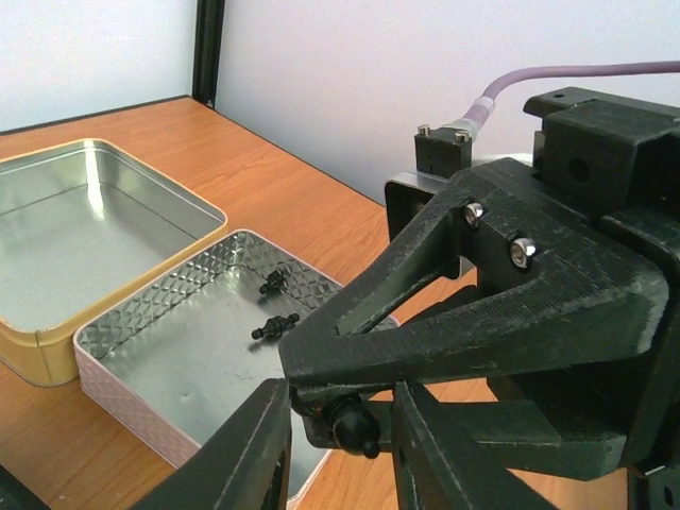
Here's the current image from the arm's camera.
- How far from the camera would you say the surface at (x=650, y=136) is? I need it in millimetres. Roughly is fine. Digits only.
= 84
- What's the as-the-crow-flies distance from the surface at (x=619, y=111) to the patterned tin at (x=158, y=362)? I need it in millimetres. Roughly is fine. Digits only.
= 310
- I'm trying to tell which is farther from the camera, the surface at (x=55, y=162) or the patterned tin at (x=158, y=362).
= surface at (x=55, y=162)
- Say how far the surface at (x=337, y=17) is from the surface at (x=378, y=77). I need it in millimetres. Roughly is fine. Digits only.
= 97
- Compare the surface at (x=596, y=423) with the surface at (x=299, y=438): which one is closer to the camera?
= surface at (x=596, y=423)
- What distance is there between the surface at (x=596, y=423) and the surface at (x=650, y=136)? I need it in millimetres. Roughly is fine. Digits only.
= 68
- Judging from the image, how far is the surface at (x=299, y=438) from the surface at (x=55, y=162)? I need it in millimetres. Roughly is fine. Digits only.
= 336
